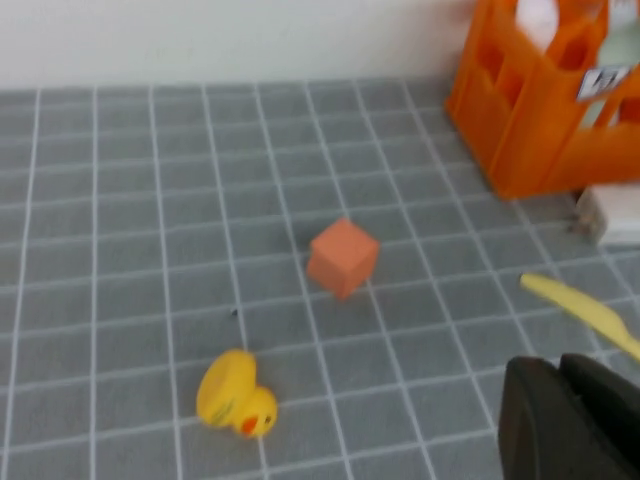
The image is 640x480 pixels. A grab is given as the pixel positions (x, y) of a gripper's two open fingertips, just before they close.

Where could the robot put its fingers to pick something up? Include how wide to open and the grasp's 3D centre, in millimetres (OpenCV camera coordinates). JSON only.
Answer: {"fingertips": [[181, 407], [292, 397]], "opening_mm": 71, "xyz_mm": [-51, 99, 388]}

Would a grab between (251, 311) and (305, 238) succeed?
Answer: No

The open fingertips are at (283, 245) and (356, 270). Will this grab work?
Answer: No

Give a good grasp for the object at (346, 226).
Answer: [[289, 270], [390, 265]]

